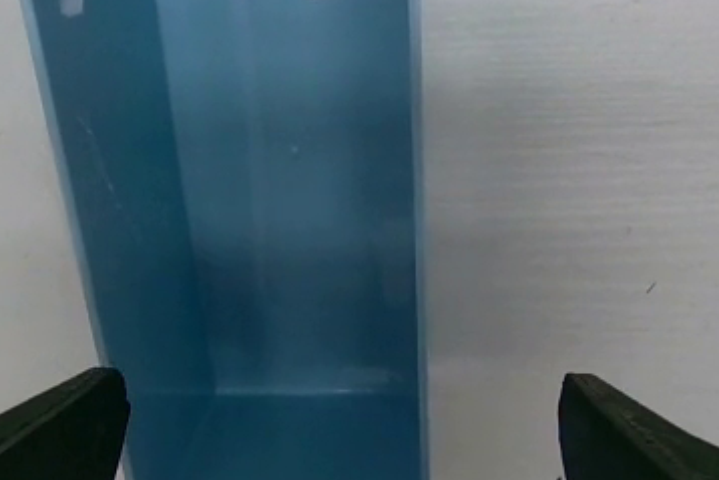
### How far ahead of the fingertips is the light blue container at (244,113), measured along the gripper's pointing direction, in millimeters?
98 millimeters in the pointing direction.

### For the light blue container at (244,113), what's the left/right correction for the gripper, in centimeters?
Around 3.0 centimeters left.

